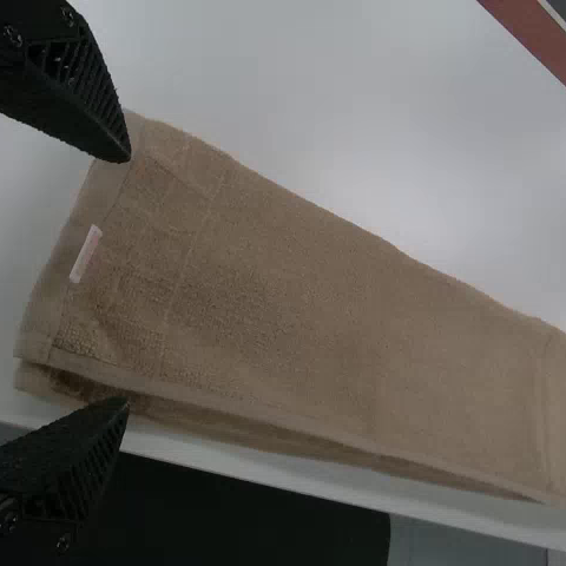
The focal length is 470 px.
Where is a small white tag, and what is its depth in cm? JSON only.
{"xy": [93, 238], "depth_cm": 23.2}
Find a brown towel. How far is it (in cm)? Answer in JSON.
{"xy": [256, 321], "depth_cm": 27.8}
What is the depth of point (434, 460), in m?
0.327
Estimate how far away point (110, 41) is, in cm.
29.4
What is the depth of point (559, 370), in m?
0.463
